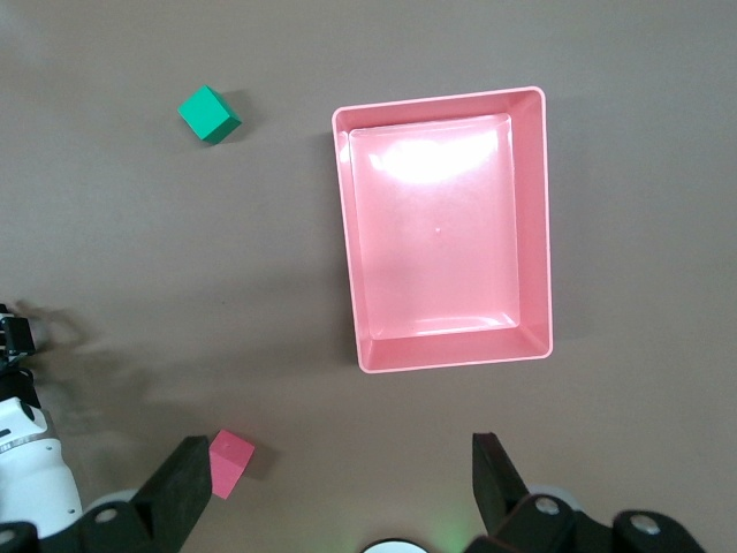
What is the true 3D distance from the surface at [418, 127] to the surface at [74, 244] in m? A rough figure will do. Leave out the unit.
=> 0.52
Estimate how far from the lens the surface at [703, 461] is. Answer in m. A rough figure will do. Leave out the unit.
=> 0.68
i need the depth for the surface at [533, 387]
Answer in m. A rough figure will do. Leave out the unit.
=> 0.66
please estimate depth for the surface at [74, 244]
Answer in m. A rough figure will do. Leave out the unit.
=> 0.65
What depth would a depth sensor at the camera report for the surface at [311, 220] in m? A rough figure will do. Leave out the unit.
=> 0.63
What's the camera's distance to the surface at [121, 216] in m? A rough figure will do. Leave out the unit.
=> 0.64
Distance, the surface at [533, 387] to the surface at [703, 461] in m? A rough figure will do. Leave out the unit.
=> 0.29
